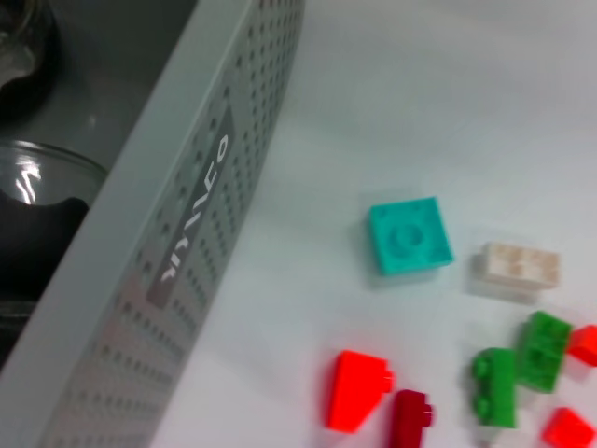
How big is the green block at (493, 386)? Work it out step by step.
True span ~ 3.0 cm
Endpoints: (493, 348), (493, 426)
Apparent span = 426 - 348 = 78 px
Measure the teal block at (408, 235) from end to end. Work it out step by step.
True span ~ 3.3 cm
Endpoints: (372, 242), (444, 230)
Apparent span = sqrt((444 - 372)**2 + (242 - 230)**2) = 73 px
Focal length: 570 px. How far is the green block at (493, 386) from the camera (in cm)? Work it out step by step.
Distance = focal length * true span / apparent span = 570 * 3.0 / 78 = 21.9 cm
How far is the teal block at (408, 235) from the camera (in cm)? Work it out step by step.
Distance = focal length * true span / apparent span = 570 * 3.3 / 73 = 25.8 cm
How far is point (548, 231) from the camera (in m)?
0.272
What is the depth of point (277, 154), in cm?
27.6
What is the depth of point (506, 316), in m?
0.257
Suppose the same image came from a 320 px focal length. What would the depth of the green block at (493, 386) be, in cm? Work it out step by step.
Distance = focal length * true span / apparent span = 320 * 3.0 / 78 = 12.3 cm
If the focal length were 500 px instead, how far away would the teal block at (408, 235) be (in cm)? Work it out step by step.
Distance = focal length * true span / apparent span = 500 * 3.3 / 73 = 22.6 cm
